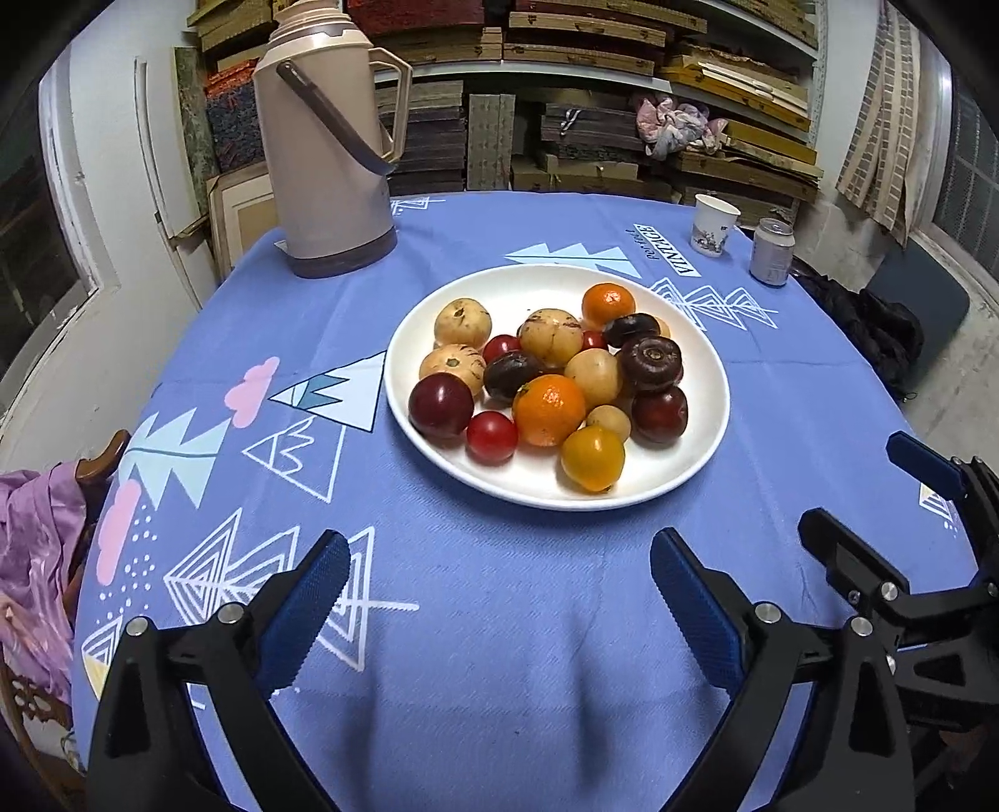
> With equal real widths, which would appear narrower in the image: the paper cup or the round orange fruit at (549,404)?
The paper cup.
> From the camera's view, does putting your hand on the left side of the paper cup and pushing move the paper cup toward the round orange fruit at (549,404)?
No.
> If a vertical crop line were drawn between the paper cup and the round orange fruit at (549,404), which side, left or right, should you keep to retain the round orange fruit at (549,404)?
Left.
> Scanning this image left to right, as in English, would you reach the tall beige thermos jug before or after the centre?
Before.
> If y increases upward from the bottom of the image, is the y of the paper cup minus the y of the round orange fruit at (549,404) negative or positive?
Positive.
